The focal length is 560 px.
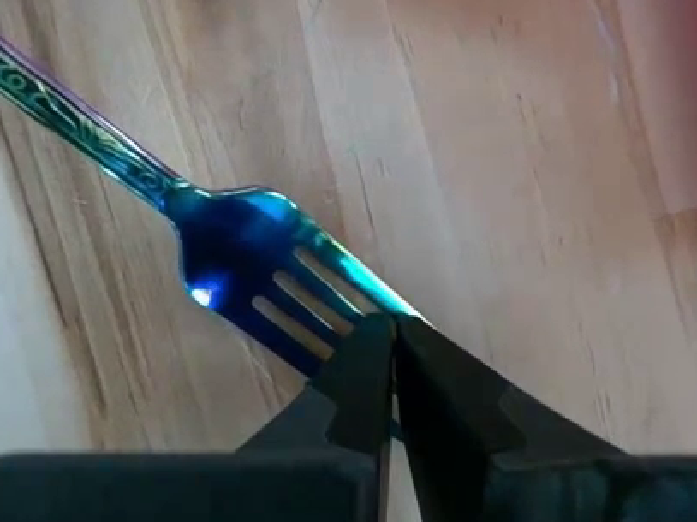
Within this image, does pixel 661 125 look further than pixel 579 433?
Yes

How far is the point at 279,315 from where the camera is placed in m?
0.111

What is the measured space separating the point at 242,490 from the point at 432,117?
9.5 centimetres

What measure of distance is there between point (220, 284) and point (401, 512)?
0.060 meters

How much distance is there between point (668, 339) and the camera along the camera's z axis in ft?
0.401

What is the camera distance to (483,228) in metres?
0.117

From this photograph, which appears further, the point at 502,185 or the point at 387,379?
the point at 502,185

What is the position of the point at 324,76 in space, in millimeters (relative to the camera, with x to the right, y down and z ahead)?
(-5, -38, 112)

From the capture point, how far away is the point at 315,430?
63mm

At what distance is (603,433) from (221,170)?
0.321ft

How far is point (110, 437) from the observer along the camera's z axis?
10.8 centimetres

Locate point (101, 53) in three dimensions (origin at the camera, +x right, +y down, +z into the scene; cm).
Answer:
(-4.8, -4.0, 10.6)

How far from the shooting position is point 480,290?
0.383ft

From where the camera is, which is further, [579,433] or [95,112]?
[95,112]

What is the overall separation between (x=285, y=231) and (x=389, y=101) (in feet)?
0.113

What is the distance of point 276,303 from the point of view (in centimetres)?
11.1

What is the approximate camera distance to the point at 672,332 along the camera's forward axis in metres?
0.122

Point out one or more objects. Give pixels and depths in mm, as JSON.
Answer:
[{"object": "iridescent blue fork", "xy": [247, 264], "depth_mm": 109}]
